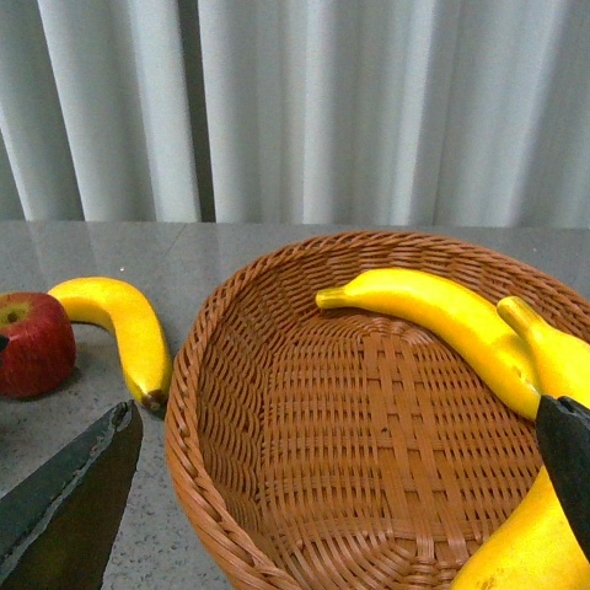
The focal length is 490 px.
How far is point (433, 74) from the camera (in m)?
0.542
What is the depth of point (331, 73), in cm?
54.4
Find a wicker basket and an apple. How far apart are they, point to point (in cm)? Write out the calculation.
Wicker basket: pixel (259, 368), depth ≈ 33.8 cm
Apple: pixel (27, 344), depth ≈ 31.4 cm
Offset in the image plane ≈ 15.0 cm
Depth offset = 33.8 - 31.4 = 2.4 cm
Distance = √(offset in the image plane² + depth offset²) = √(15.0² + 2.4²) = 15.2 cm
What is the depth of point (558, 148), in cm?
58.9
